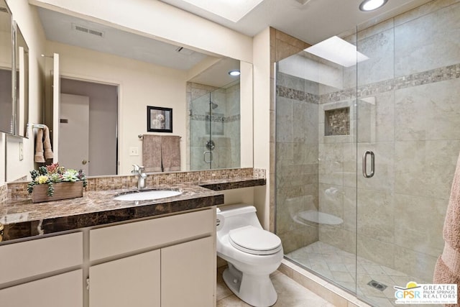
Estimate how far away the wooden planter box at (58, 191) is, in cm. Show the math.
Edge pixels: (30, 194), (84, 188)
Real size ≈ 29.5 cm
Size in pixels = √((84 - 30)² + (194 - 188)²) = 54 px
Focal length ≈ 220 px
Depth = focal length · real size / size in pixels = 220 · 29.5 / 54 = 120.2 cm
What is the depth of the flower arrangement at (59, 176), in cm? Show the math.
Edge pixels: (27, 190), (84, 174)
Real size ≈ 33.9 cm
Size in pixels = √((84 - 27)² + (190 - 174)²) = 59 px
Depth = focal length · real size / size in pixels = 220 · 33.9 / 59 = 126.4 cm
